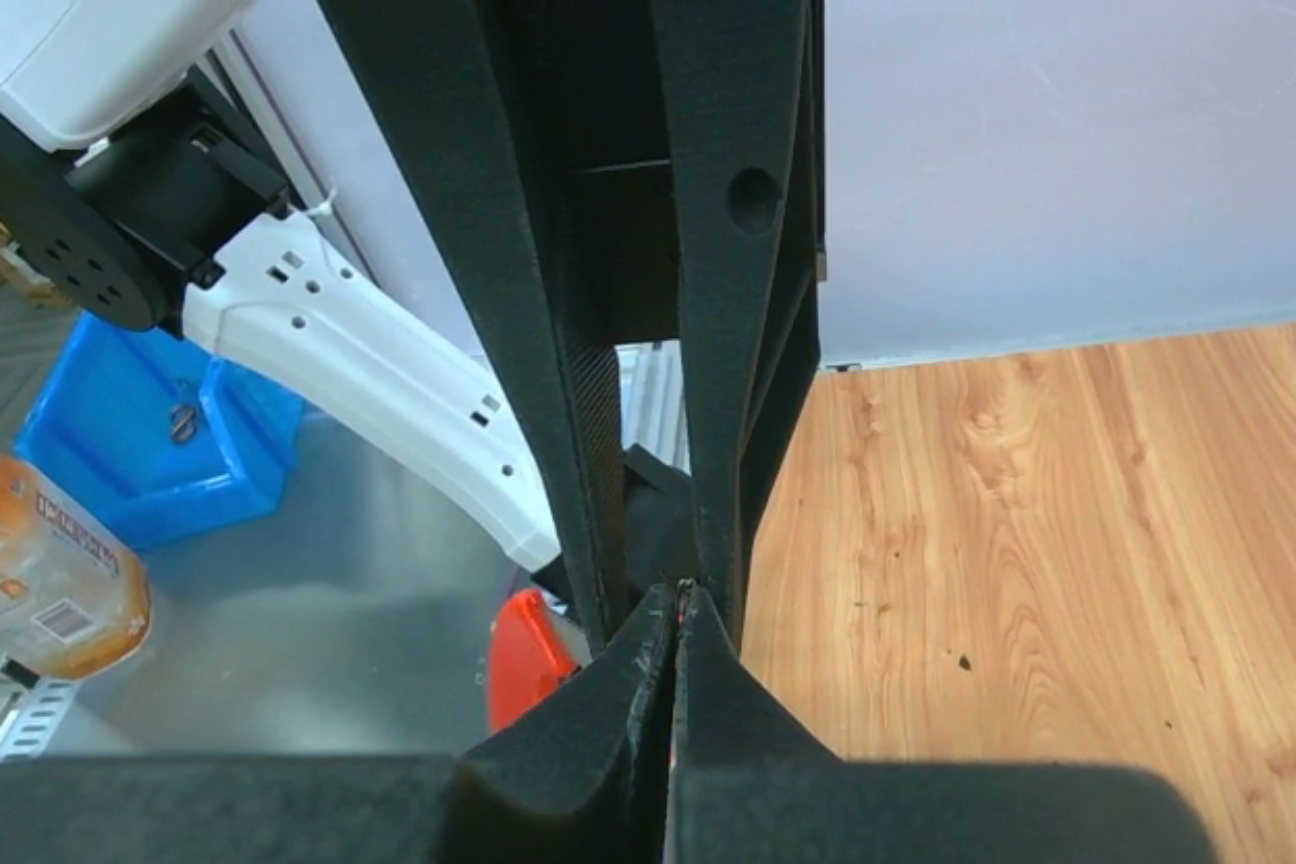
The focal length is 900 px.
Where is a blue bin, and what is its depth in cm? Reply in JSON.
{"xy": [194, 489], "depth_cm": 65.8}
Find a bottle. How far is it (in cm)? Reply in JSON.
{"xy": [5, 555], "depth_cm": 53.7}
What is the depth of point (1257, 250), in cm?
65.0
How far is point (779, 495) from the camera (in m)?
0.61
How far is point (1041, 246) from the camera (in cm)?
66.0
